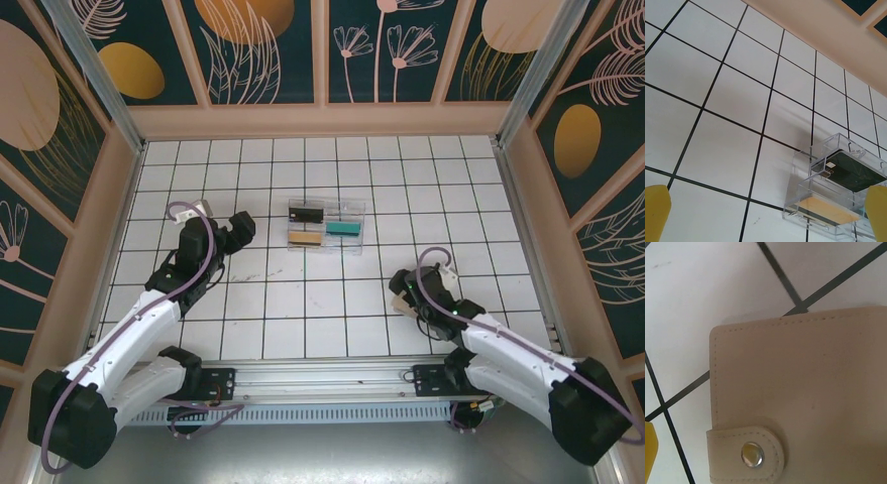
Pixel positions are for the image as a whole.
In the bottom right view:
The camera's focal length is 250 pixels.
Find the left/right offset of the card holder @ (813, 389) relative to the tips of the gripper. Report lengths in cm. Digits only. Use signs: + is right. 1.2
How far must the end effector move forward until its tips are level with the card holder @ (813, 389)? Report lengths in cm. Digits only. 0.5
